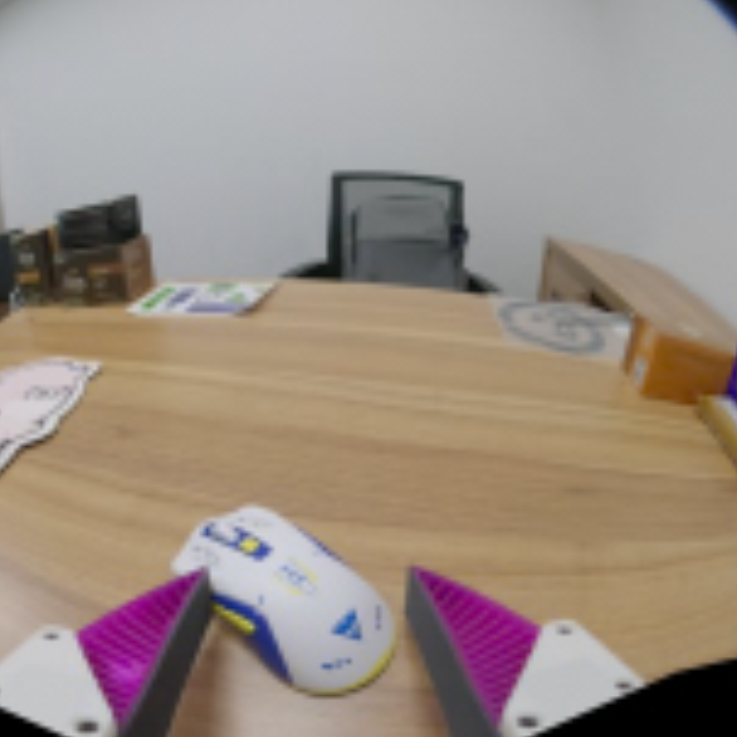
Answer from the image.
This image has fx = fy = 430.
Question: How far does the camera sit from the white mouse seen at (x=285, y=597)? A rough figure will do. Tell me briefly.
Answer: Roughly 6 in.

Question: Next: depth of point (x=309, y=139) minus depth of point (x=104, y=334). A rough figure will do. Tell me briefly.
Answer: 41 in, approximately.

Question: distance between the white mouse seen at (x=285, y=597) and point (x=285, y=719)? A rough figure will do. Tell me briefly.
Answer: Estimated: 2 in.

